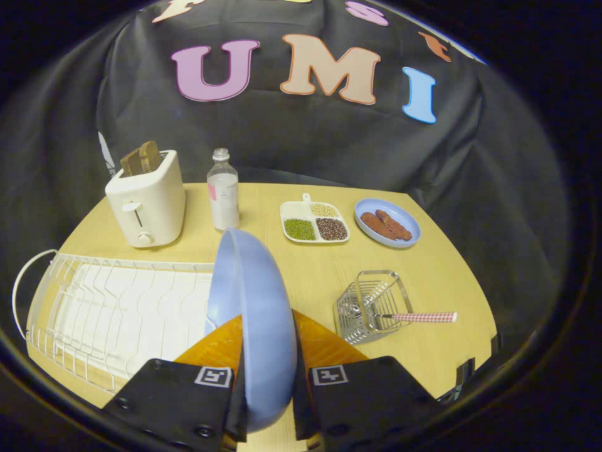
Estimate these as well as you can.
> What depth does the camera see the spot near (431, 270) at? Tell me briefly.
Looks like 0.437 m.
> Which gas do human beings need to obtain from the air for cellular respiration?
Human beings need to obtain oxygen from the air.
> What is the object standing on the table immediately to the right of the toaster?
A clear bottle
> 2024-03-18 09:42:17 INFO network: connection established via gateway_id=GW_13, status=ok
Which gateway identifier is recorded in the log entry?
GW_13
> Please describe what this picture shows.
A gripper holds a light blue dish above a wooden-topped table bearing a toaster, a bottle, a white dish rack, a wire basket and plates of food, with a black curtain decorated with colourful letters behind.
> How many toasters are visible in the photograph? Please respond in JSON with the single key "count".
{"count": 1}
